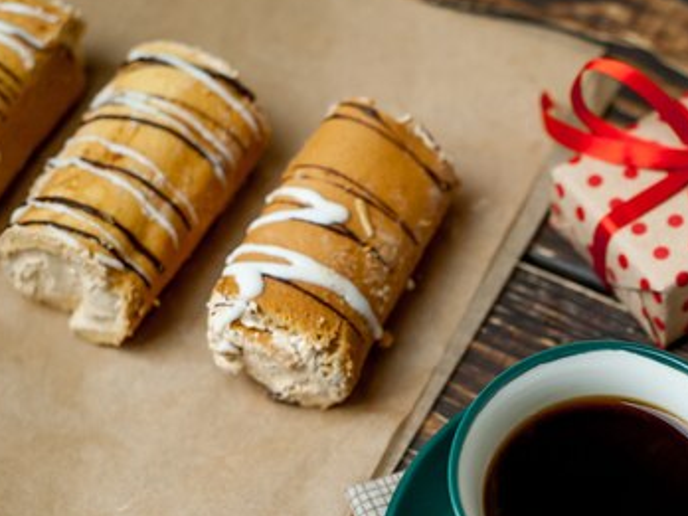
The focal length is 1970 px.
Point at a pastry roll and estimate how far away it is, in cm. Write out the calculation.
Pixel: (331, 254)
Opposite edges: (259, 380), (406, 119)
Apparent span = sqrt((406 - 259)**2 + (380 - 119)**2) = 300 px
True span ~ 10.5 cm
Distance from the camera = focal length * true span / apparent span = 1970 * 10.5 / 300 = 69.0 cm
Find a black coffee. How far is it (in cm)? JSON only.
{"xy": [605, 499], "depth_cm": 58.1}
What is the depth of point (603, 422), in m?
0.592
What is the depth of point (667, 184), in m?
0.707
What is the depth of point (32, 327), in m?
0.717
